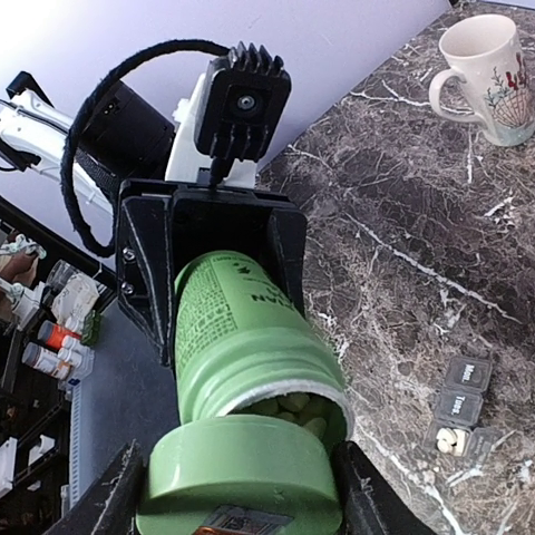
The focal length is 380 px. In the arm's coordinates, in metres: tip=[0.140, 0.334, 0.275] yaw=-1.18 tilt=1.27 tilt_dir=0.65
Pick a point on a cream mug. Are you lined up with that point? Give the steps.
Cream mug: pixel (487, 75)
Going straight down, the gripper lands at: (239, 461)
Gap right in the image ≈ 0.202 m
Gap up in the image ≈ 0.318 m
Image right, in the arm's axes = (cos(yaw), sin(yaw)) = (cos(-1.18), sin(-1.18)) = (0.381, -0.925)
Image up, in the arm's axes = (-sin(yaw), cos(yaw)) = (0.925, 0.381)
Move = gap right × image right + gap up × image up = 0.202 × (0.381, -0.925) + 0.318 × (0.925, 0.381) = (0.371, -0.066) m
Target = tip + move = (0.140, 0.334) + (0.371, -0.066) = (0.511, 0.268) m
Length of the move = √(0.371² + (-0.066)²) = 0.377 m
Lined up (within 0.02 m)? 0.377 ≥ 0.02, so no
